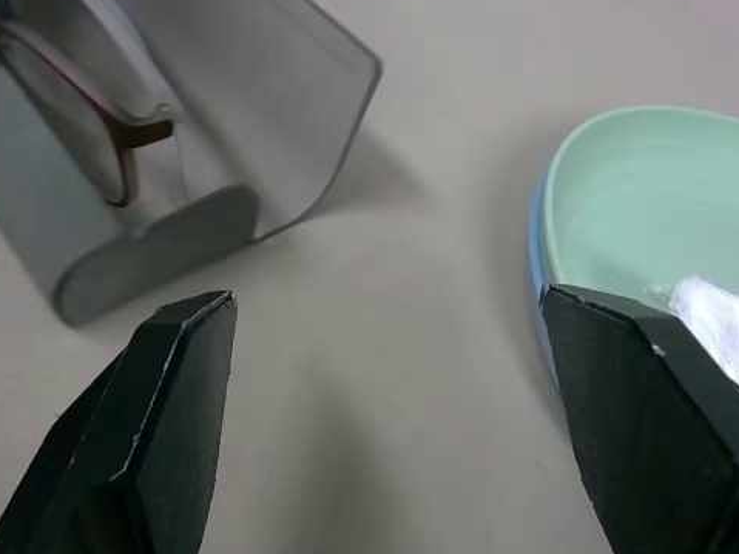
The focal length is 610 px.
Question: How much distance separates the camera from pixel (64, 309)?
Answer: Approximately 13.7cm.

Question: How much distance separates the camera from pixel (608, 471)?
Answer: Approximately 8.3cm.

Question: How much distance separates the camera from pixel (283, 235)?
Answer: Approximately 18.0cm.

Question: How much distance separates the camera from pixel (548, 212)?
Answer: Approximately 17.5cm.

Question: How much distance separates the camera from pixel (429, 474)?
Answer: Approximately 15.5cm.

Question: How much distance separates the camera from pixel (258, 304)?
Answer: Approximately 16.5cm.

